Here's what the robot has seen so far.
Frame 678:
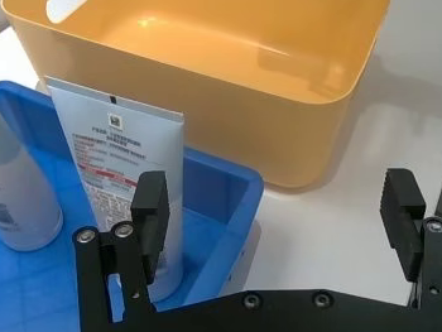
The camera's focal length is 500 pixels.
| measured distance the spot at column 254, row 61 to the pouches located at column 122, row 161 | 30.4 cm |
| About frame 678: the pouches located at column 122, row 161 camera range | 26.5 cm |
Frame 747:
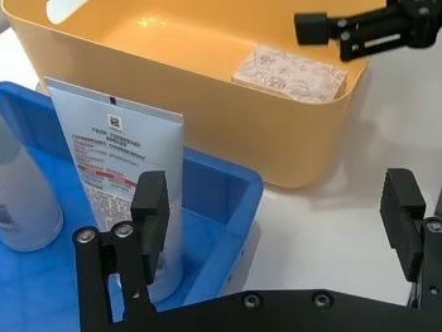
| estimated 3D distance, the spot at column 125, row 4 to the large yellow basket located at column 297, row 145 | 28.8 cm |
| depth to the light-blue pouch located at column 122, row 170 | 26.9 cm |
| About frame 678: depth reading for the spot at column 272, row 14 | 51.8 cm |
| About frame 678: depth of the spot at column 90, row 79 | 41.5 cm |
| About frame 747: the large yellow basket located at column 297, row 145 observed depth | 37.4 cm |
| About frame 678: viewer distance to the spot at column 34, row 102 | 40.4 cm |
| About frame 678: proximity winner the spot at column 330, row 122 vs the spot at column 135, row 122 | The spot at column 135, row 122 |
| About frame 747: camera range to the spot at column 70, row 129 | 26.7 cm |
